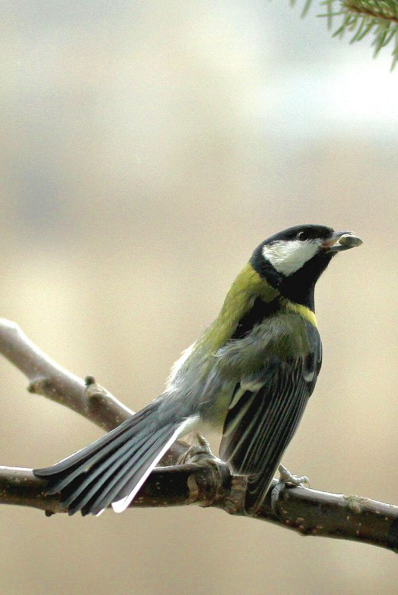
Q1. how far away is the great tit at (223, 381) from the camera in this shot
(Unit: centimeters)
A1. about 31.9 centimeters

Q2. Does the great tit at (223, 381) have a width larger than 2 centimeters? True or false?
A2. true

